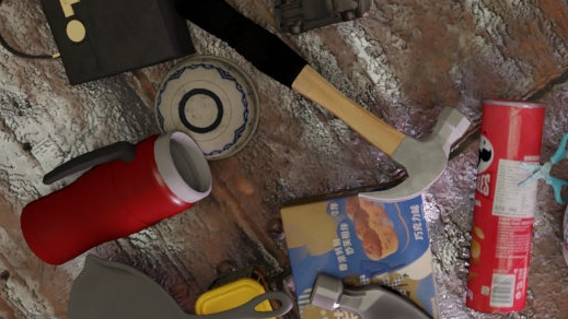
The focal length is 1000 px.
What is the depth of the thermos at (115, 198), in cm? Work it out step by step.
Edges: (21, 231), (203, 154)
Real span across the view ≈ 20.7 cm
Apparent span = √((203 - 21)² + (231 - 154)²) = 198 px
Distance = focal length · real span / apparent span = 1000 · 20.7 / 198 = 104.5 cm
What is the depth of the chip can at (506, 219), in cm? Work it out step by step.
Edges: (514, 101), (495, 312)
Real span across the view ≈ 23.5 cm
Apparent span = √((514 - 495)² + (312 - 101)²) = 212 px
Distance = focal length · real span / apparent span = 1000 · 23.5 / 212 = 110.8 cm
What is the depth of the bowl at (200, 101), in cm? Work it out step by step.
Edges: (208, 55), (208, 159)
Real span across the view ≈ 11.2 cm
Apparent span = 159 - 55 = 104 px
Distance = focal length · real span / apparent span = 1000 · 11.2 / 104 = 107.7 cm
